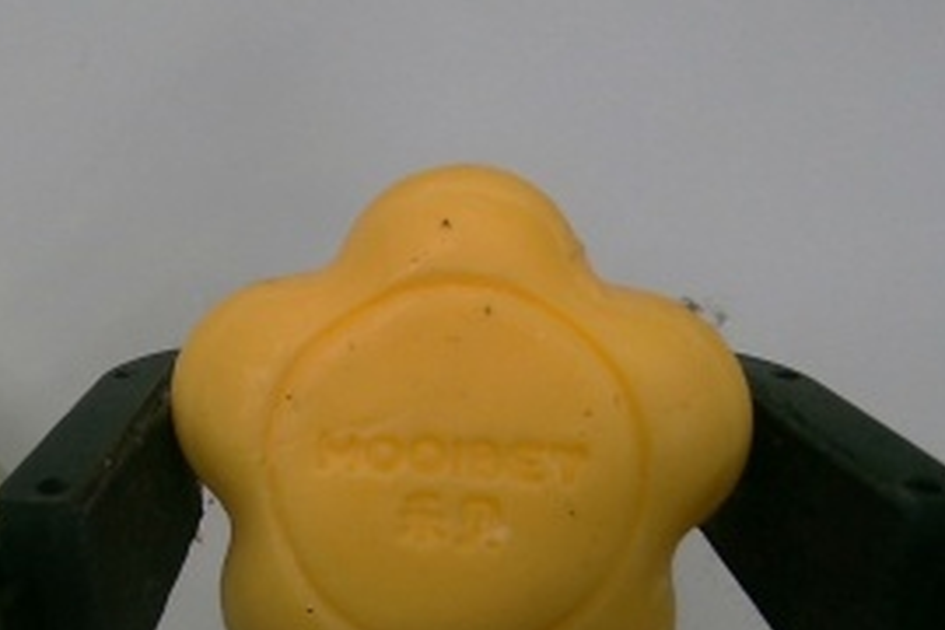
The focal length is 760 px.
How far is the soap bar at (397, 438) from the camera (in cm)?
7.3
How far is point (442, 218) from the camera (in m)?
0.07
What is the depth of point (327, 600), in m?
0.07
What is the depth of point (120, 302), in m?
0.20
